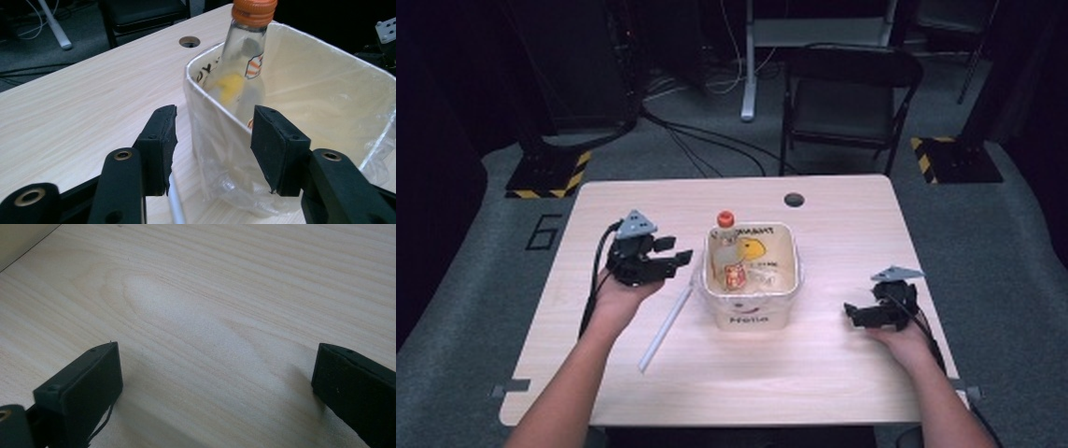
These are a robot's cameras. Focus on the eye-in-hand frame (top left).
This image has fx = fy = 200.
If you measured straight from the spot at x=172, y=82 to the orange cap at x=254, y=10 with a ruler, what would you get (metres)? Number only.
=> 0.266
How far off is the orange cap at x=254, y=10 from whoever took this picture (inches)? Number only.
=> 5.3
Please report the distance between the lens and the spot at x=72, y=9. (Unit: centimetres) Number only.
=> 186.6
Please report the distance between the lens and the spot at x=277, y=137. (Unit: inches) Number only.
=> 3.1
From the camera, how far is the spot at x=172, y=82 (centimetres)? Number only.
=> 38.5
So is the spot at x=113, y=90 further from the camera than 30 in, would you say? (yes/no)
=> No.
